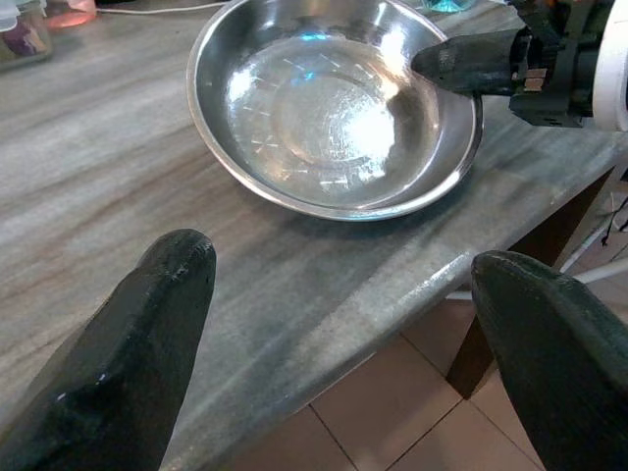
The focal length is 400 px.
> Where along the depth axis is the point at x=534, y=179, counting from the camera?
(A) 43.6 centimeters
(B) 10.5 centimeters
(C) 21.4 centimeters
(C) 21.4 centimeters
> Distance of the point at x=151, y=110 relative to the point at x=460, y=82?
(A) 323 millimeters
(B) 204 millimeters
(B) 204 millimeters
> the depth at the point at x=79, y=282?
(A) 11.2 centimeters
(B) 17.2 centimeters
(B) 17.2 centimeters
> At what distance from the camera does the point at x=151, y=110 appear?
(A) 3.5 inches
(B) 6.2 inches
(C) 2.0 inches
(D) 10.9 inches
(D) 10.9 inches
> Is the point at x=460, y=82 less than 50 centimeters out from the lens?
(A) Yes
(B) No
(A) Yes
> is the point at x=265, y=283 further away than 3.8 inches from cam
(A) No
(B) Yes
(B) Yes
